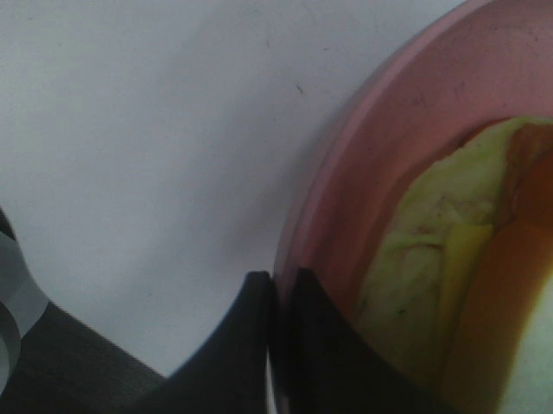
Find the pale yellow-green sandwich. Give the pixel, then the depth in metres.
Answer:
[449, 285], 0.128 metres

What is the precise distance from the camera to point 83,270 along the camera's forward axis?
21.6 cm

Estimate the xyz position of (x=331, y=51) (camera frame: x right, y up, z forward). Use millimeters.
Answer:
(31, 78, 242)

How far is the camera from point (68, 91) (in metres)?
0.204

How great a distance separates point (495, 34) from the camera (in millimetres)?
143

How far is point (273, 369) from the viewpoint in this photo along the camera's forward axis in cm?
10.8

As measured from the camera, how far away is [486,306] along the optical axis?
118 mm

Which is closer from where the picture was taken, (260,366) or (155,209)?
(260,366)

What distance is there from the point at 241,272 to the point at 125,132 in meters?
0.096

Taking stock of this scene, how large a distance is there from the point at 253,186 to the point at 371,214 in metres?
0.105

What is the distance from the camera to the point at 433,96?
0.468 ft

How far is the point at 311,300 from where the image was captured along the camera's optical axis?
0.097 metres

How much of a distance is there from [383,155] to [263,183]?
0.348ft

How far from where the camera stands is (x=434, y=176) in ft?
0.458

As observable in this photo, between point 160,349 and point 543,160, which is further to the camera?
point 160,349

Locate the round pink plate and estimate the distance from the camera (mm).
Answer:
[363,155], 140 mm

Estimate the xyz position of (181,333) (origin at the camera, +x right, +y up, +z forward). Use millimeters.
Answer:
(-51, -78, 234)

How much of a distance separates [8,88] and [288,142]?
0.448ft

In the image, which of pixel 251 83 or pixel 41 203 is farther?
pixel 251 83
